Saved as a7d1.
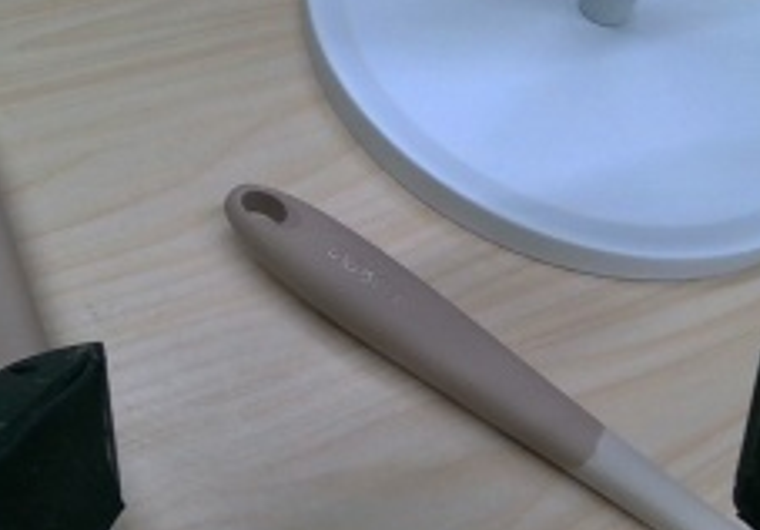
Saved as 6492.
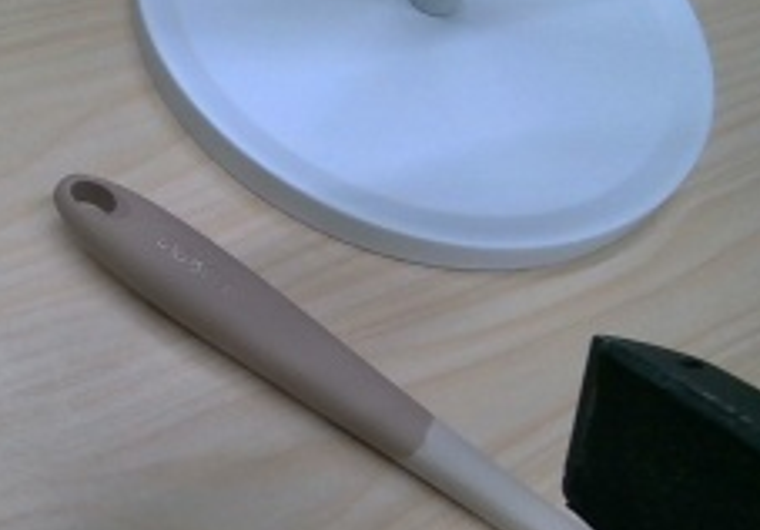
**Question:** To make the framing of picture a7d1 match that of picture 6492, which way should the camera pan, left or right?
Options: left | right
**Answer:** right

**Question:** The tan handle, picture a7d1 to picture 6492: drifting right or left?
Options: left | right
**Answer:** left

